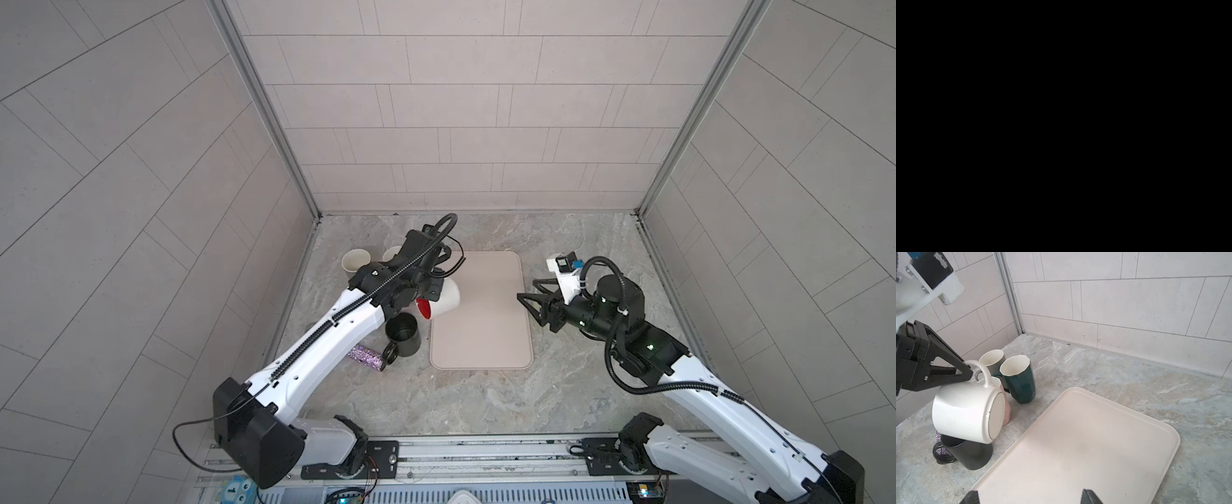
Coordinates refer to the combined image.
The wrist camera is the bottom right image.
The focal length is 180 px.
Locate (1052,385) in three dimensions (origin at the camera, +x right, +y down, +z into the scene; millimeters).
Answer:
(-41, 24, 562)

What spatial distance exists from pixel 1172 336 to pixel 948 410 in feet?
1.835

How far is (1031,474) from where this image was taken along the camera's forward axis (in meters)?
0.359

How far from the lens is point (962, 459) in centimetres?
34.2

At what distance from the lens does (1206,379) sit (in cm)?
51.1

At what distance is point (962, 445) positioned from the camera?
31.8 cm

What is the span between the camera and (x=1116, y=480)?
1.125ft

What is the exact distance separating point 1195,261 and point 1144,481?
1.389 feet

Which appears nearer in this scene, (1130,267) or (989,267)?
(1130,267)

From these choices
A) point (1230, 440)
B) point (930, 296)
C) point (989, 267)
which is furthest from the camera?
point (989, 267)

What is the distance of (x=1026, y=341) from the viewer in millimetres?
795

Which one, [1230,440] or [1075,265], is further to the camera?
[1075,265]

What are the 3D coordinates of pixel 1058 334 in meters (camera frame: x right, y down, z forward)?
(-0.034, -0.165, 0.786)

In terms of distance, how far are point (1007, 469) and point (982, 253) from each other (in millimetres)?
727

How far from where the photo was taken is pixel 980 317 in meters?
0.727

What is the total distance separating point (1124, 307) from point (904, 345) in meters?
0.552

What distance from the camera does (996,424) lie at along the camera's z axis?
0.249m
